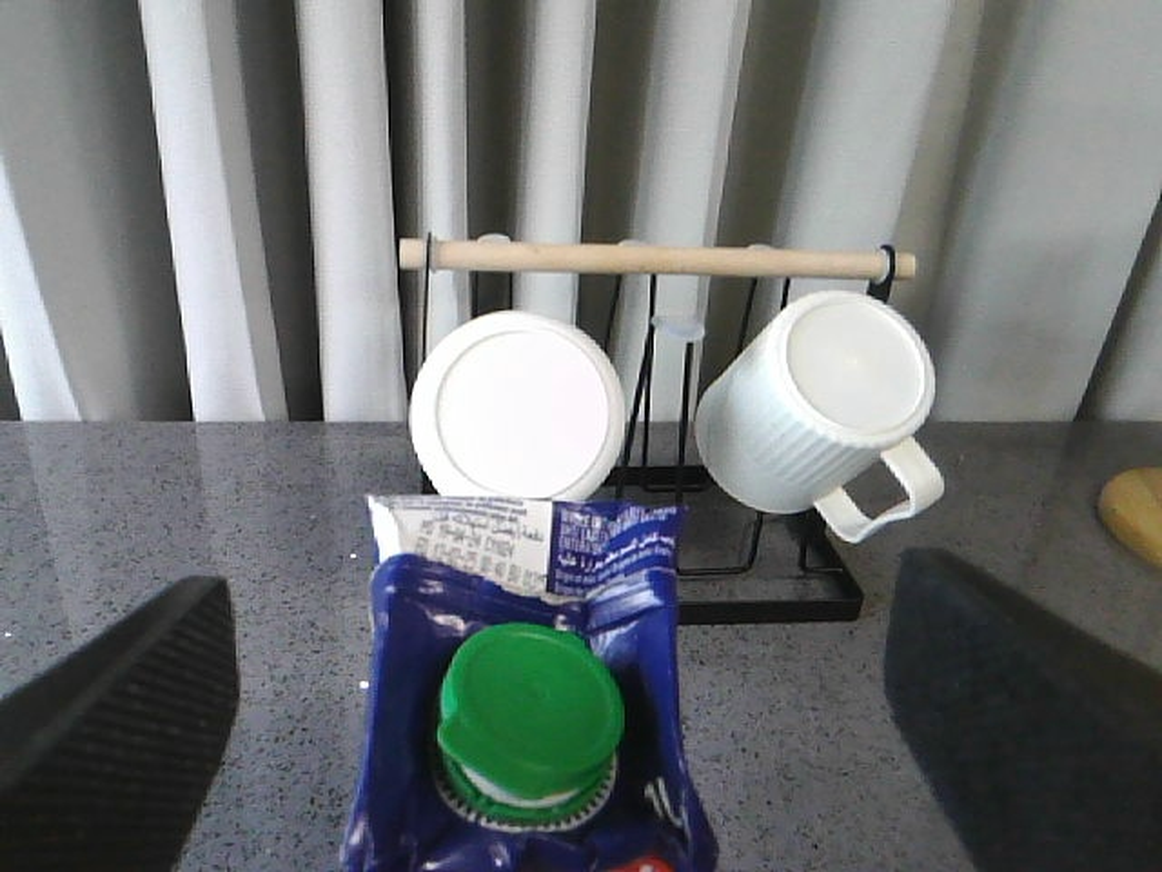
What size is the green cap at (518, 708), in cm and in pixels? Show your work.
Real size ≈ 3.0 cm
Endpoints: (442, 691), (622, 733)
Apparent size = √((622 − 442)² + (733 − 691)²) = 185 px
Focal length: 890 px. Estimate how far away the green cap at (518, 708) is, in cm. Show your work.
Distance from the camera = focal length × real size / apparent size = 890 × 3.0 / 185 = 14.4 cm
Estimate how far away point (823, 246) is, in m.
0.584
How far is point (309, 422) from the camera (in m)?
0.600
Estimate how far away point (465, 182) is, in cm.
51.1
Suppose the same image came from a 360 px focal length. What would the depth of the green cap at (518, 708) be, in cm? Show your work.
Distance from the camera = focal length × real size / apparent size = 360 × 3.0 / 185 = 5.8 cm
